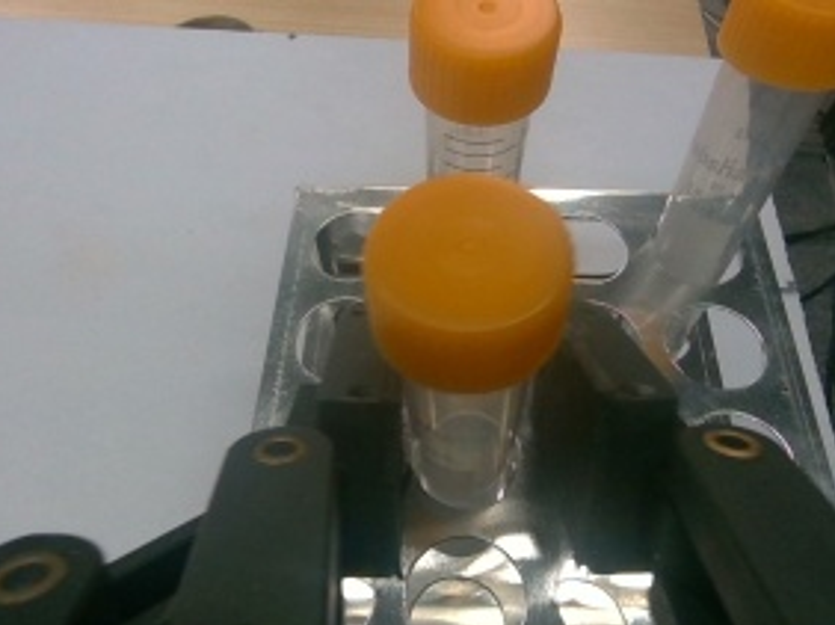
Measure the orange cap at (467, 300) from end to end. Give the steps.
Physical size ~ 1.9 cm
Endpoints: (467, 176), (467, 392)
Apparent size = 392 - 176 = 216 px
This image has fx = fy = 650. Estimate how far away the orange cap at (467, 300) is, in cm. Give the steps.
Depth = focal length * physical size / apparent size = 650 * 1.9 / 216 = 5.7 cm
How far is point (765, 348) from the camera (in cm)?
12.4
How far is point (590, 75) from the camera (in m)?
0.280
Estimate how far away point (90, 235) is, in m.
0.232
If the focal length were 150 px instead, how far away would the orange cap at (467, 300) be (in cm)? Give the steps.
Depth = focal length * physical size / apparent size = 150 * 1.9 / 216 = 1.3 cm
